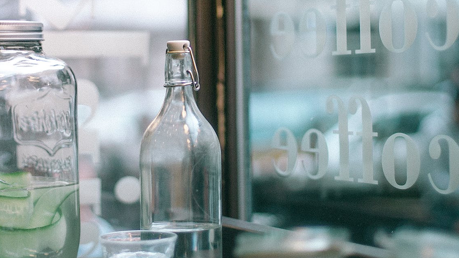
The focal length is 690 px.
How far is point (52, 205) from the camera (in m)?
0.93
